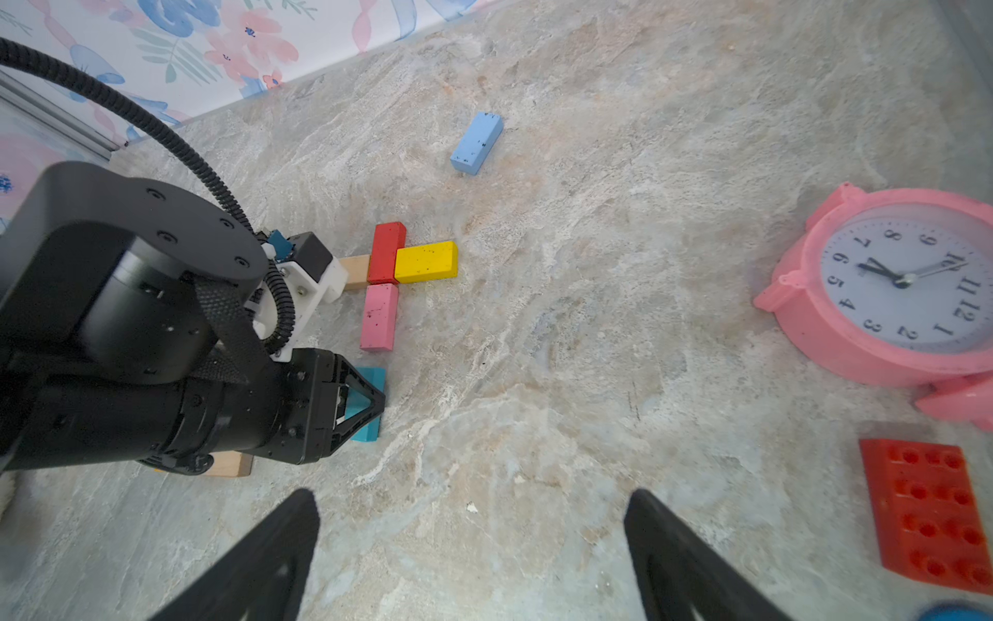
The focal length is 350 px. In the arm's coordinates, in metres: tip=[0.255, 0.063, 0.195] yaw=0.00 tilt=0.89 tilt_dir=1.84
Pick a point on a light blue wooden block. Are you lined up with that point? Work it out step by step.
Light blue wooden block: pixel (477, 143)
Where the gripper would land if it went straight down: (553, 479)
Error right in the picture ≈ -0.054 m
Error up in the picture ≈ 0.299 m
Picture right, in the arm's axes = (cos(yaw), sin(yaw)) = (cos(0.00), sin(0.00)) = (1.000, 0.000)
Picture up, in the arm's axes = (-sin(yaw), cos(yaw)) = (0.000, 1.000)
Move = error right · picture right + error up · picture up = -0.054 · (1.000, 0.000) + 0.299 · (0.000, 1.000) = (-0.054, 0.299) m
New position = tip + move = (0.255, 0.063) + (-0.054, 0.299) = (0.201, 0.362) m
Length of the move = √((-0.054)² + 0.299²) = 0.304 m
Lined up (within 0.02 m)? 0.304 ≥ 0.02, so no
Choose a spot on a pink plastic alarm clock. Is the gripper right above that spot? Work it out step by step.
Pink plastic alarm clock: pixel (886, 290)
Where the gripper would land if it went straight down: (553, 479)
Error right in the picture ≈ 0.207 m
Error up in the picture ≈ 0.102 m
Picture right, in the arm's axes = (cos(yaw), sin(yaw)) = (cos(0.00), sin(0.00)) = (1.000, 0.000)
Picture up, in the arm's axes = (-sin(yaw), cos(yaw)) = (0.000, 1.000)
Move = error right · picture right + error up · picture up = 0.207 · (1.000, 0.000) + 0.102 · (0.000, 1.000) = (0.207, 0.102) m
New position = tip + move = (0.255, 0.063) + (0.207, 0.102) = (0.462, 0.165) m
Length of the move = √(0.207² + 0.102²) = 0.231 m
Lined up (within 0.02 m)? 0.231 ≥ 0.02, so no
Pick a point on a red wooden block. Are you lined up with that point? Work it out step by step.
Red wooden block: pixel (387, 251)
Where the gripper would land if it went straight down: (553, 479)
Error right in the picture ≈ -0.152 m
Error up in the picture ≈ 0.196 m
Picture right, in the arm's axes = (cos(yaw), sin(yaw)) = (cos(0.00), sin(0.00)) = (1.000, 0.000)
Picture up, in the arm's axes = (-sin(yaw), cos(yaw)) = (0.000, 1.000)
Move = error right · picture right + error up · picture up = -0.152 · (1.000, 0.000) + 0.196 · (0.000, 1.000) = (-0.152, 0.196) m
New position = tip + move = (0.255, 0.063) + (-0.152, 0.196) = (0.103, 0.259) m
Length of the move = √((-0.152)² + 0.196²) = 0.248 m
Lined up (within 0.02 m)? 0.248 ≥ 0.02, so no
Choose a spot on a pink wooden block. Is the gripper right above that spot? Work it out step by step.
Pink wooden block: pixel (379, 317)
Where the gripper would land if it went straight down: (553, 479)
Error right in the picture ≈ -0.154 m
Error up in the picture ≈ 0.130 m
Picture right, in the arm's axes = (cos(yaw), sin(yaw)) = (cos(0.00), sin(0.00)) = (1.000, 0.000)
Picture up, in the arm's axes = (-sin(yaw), cos(yaw)) = (0.000, 1.000)
Move = error right · picture right + error up · picture up = -0.154 · (1.000, 0.000) + 0.130 · (0.000, 1.000) = (-0.154, 0.130) m
New position = tip + move = (0.255, 0.063) + (-0.154, 0.130) = (0.101, 0.193) m
Length of the move = √((-0.154)² + 0.130²) = 0.202 m
Lined up (within 0.02 m)? 0.202 ≥ 0.02, so no
